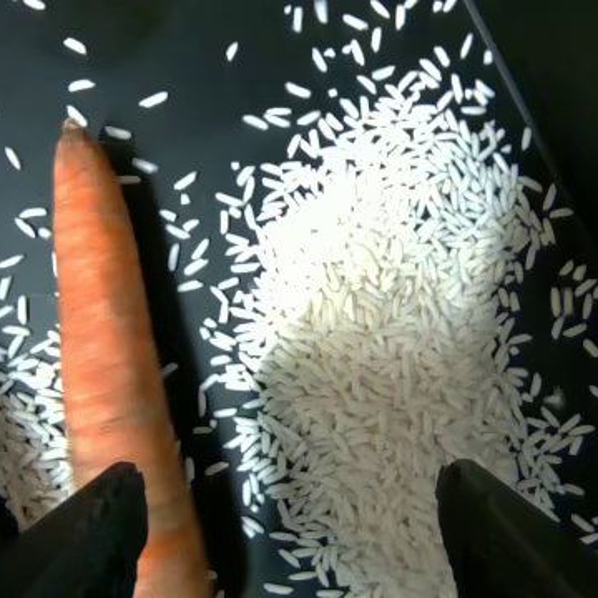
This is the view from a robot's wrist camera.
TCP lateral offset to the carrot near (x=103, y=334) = 1.5 inches to the left
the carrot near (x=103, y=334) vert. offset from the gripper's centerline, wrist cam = 0.6 inches up
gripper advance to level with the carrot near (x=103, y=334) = 1.2 inches
